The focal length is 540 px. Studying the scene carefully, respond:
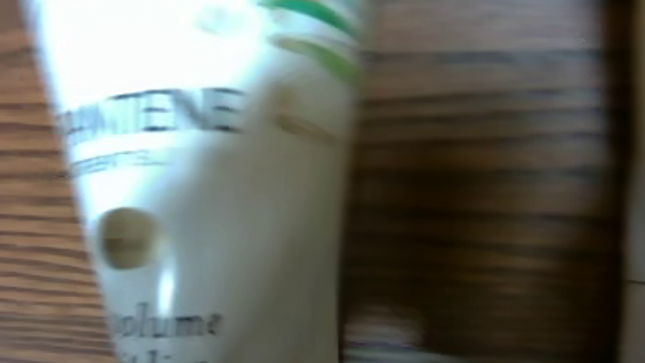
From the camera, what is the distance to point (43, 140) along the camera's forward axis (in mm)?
127

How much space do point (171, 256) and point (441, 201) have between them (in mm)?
59

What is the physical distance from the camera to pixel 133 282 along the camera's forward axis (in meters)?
0.068

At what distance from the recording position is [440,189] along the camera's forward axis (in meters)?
0.109

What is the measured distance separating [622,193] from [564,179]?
10mm

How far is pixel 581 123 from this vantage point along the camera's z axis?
0.103 metres

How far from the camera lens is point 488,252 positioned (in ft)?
0.355

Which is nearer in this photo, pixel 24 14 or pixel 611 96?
pixel 611 96

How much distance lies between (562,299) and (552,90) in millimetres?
40

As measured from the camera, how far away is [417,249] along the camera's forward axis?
0.365 feet

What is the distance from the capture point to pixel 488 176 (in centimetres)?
10.7

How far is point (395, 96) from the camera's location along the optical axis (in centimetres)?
10.9

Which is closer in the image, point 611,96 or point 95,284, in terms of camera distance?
point 611,96

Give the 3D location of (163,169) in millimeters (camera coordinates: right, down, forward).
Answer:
(-21, -2, 71)

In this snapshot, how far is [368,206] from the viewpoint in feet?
0.369

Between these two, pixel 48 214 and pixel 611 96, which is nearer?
pixel 611 96

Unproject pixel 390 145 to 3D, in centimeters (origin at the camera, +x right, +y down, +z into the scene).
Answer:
(1.3, -0.7, 11.0)

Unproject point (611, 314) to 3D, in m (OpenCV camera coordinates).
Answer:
(0.054, 0.025, 0.105)

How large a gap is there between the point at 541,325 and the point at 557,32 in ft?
0.181
